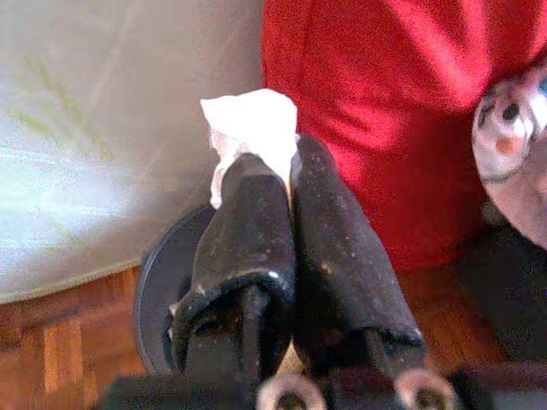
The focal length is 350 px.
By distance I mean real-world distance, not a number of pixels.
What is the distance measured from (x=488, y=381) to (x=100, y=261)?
2.434ft

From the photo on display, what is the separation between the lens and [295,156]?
0.081m

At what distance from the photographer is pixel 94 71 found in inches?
13.73

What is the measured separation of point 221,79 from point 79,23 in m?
0.159

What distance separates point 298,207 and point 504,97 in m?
0.334

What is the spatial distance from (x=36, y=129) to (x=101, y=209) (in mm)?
184

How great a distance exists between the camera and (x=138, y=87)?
0.384m

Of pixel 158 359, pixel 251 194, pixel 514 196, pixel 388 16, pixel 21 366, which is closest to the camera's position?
pixel 251 194

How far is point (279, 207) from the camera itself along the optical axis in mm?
62

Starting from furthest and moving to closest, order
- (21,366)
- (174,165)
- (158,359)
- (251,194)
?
(21,366) → (174,165) → (158,359) → (251,194)

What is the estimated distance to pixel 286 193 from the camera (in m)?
0.070

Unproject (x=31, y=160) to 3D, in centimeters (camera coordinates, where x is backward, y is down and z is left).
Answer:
(-41.0, -5.1, 28.8)

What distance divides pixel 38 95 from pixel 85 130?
2.50 inches

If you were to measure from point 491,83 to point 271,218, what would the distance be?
1.140 ft

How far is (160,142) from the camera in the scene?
1.530 ft

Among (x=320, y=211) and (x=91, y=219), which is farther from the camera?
(x=91, y=219)

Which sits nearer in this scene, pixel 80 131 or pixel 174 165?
pixel 80 131

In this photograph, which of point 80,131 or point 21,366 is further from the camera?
point 21,366

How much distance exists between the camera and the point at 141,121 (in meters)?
0.426

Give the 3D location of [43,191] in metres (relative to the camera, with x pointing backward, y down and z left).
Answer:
(-0.458, -0.015, 0.306)

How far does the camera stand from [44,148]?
403 millimetres

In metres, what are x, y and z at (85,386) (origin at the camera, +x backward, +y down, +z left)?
(-0.647, 0.348, 0.352)

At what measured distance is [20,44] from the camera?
30.4cm
